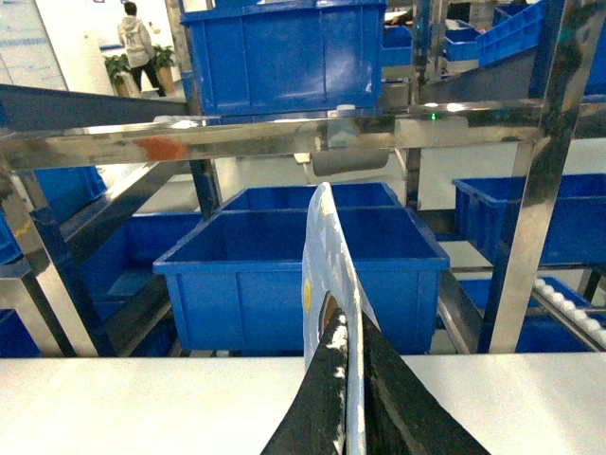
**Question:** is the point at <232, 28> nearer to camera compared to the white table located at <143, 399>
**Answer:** Nope

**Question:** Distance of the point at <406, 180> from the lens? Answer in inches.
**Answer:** 44 in

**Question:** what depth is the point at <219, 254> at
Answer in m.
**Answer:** 0.89 m

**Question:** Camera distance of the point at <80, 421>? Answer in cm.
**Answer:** 50 cm

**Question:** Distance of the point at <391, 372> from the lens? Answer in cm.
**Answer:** 7 cm

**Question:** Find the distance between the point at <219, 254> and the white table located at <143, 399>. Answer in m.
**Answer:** 0.40 m

